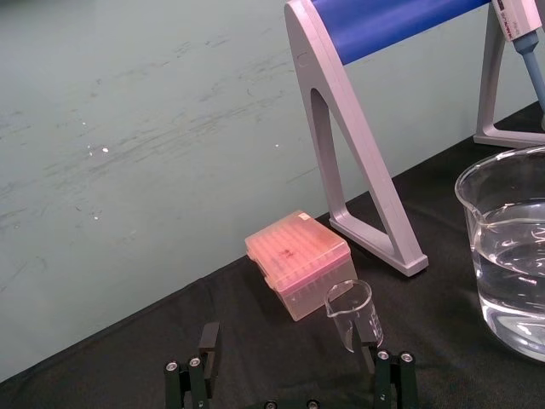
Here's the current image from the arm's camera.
(1) Checking: how far is the surface at x=519, y=380 from my camera right now? Reply in plain English.
Solution: That's 198 mm.
(2) Farther one, the surface at x=225, y=305 or the surface at x=439, y=118? Reply in plain English.
Solution: The farther one is the surface at x=439, y=118.
(3) I need the actual distance from the surface at x=225, y=305 to the surface at x=441, y=319, not the on-screen one. Reply in plain English.
Solution: Close to 217 mm.
